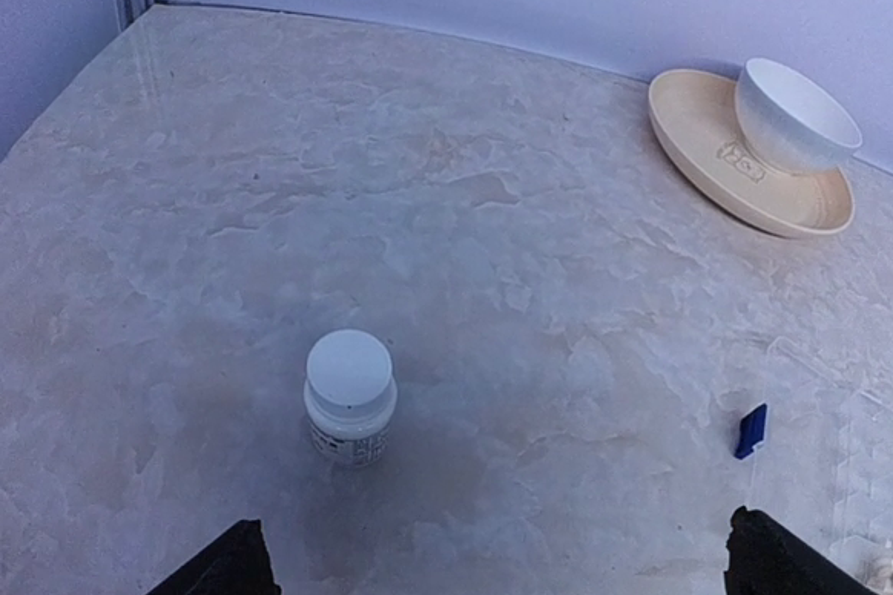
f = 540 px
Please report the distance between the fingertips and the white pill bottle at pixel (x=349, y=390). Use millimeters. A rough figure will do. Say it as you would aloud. Eighty-seven millimetres
